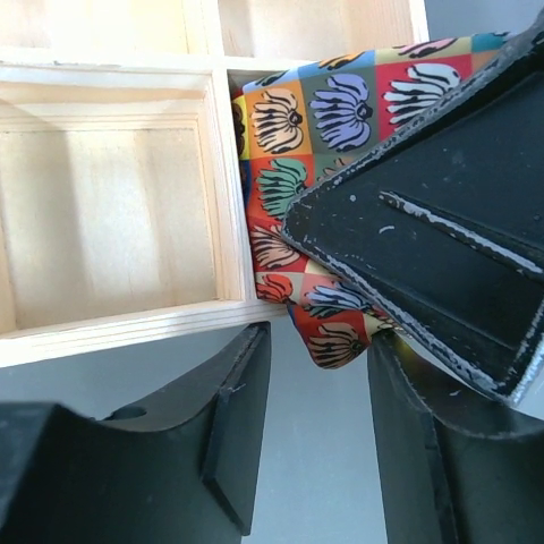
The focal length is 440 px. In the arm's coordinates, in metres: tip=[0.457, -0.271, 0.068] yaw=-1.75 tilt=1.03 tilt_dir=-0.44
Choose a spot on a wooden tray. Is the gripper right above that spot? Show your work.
Wooden tray: pixel (95, 223)
Going straight down, the gripper lands at: (316, 329)
Gap right in the picture ≈ -0.072 m
Gap up in the picture ≈ 0.039 m
Picture right, in the arm's axes = (cos(yaw), sin(yaw)) = (cos(-1.75), sin(-1.75)) = (-0.178, -0.984)
Picture up, in the arm's axes = (-sin(yaw), cos(yaw)) = (0.984, -0.178)
Move = gap right × picture right + gap up × picture up = -0.072 × (-0.178, -0.984) + 0.039 × (0.984, -0.178) = (0.051, 0.064) m
New position = tip + move = (0.457, -0.271) + (0.051, 0.064) = (0.508, -0.207) m
Length of the move = √(0.051² + 0.064²) = 0.082 m
Lined up (within 0.02 m)? 0.082 ≥ 0.02, so no
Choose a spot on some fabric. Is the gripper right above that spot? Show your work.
Fabric: pixel (306, 119)
Going straight down, the gripper lands at: (316, 329)
Gap right in the picture ≈ -0.014 m
Gap up in the picture ≈ 0.059 m
Picture right, in the arm's axes = (cos(yaw), sin(yaw)) = (cos(-1.75), sin(-1.75)) = (-0.178, -0.984)
Picture up, in the arm's axes = (-sin(yaw), cos(yaw)) = (0.984, -0.178)
Move = gap right × picture right + gap up × picture up = -0.014 × (-0.178, -0.984) + 0.059 × (0.984, -0.178) = (0.061, 0.003) m
New position = tip + move = (0.457, -0.271) + (0.061, 0.003) = (0.518, -0.268) m
Length of the move = √(0.061² + 0.003²) = 0.061 m
Lined up (within 0.02 m)? 0.061 ≥ 0.02, so no
